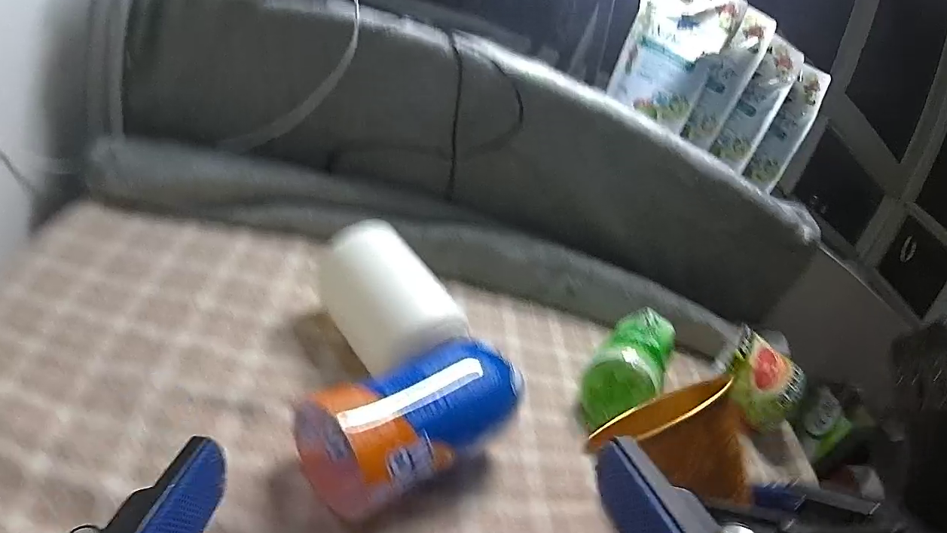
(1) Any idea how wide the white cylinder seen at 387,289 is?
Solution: 6.8 cm
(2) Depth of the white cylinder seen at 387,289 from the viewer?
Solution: 27.3 cm
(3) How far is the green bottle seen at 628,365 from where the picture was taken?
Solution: 30.2 cm
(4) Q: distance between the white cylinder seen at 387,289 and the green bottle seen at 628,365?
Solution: 17.8 cm
